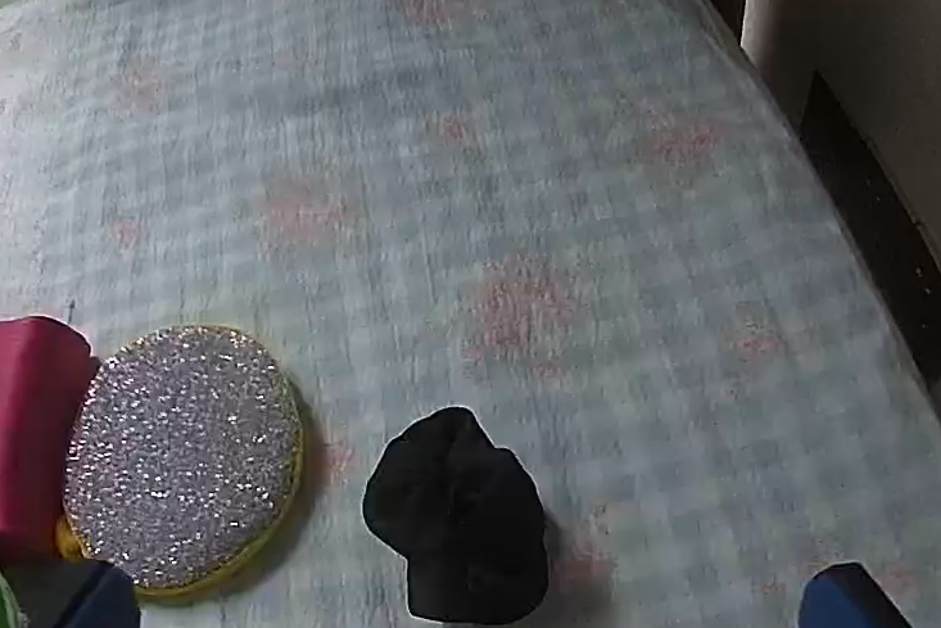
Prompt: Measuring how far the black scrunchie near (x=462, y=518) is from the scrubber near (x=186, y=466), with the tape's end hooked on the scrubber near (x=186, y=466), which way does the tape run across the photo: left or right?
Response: right

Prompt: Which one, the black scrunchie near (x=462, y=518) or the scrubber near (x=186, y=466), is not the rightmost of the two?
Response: the scrubber

